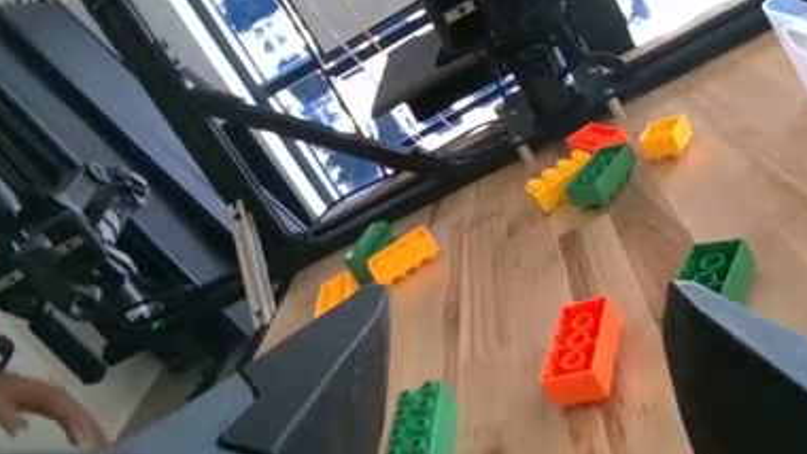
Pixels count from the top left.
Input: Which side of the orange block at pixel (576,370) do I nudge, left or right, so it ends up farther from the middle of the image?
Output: left
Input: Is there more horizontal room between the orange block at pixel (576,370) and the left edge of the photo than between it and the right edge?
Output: yes
